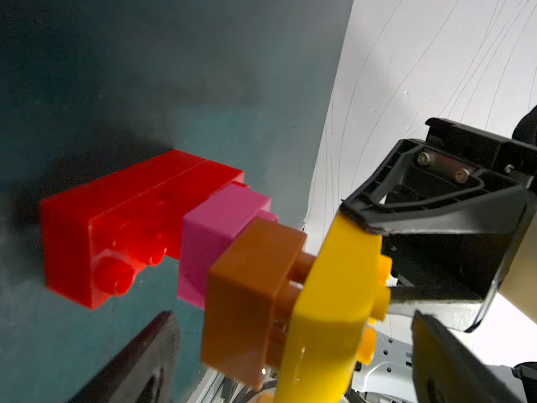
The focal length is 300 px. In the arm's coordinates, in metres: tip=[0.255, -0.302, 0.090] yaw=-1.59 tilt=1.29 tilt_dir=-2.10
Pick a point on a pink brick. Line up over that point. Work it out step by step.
Pink brick: pixel (221, 217)
Going straight down, the gripper lands at: (186, 284)
Gap right in the picture ≈ 0.021 m
Gap up in the picture ≈ 0.013 m
Picture right, in the arm's axes = (cos(yaw), sin(yaw)) = (cos(-1.59), sin(-1.59)) = (-0.019, -1.000)
Picture up, in the arm's axes = (-sin(yaw), cos(yaw)) = (1.000, -0.019)
Move = gap right · picture right + gap up · picture up = 0.021 · (-0.019, -1.000) + 0.013 · (1.000, -0.019) = (0.013, -0.021) m
Goal = tip + move = (0.255, -0.302) + (0.013, -0.021) = (0.268, -0.323) m
Distance to move = √(0.013² + (-0.021)²) = 0.025 m
Lined up before the move (within 0.02 m)? 0.025 ≥ 0.02, so no
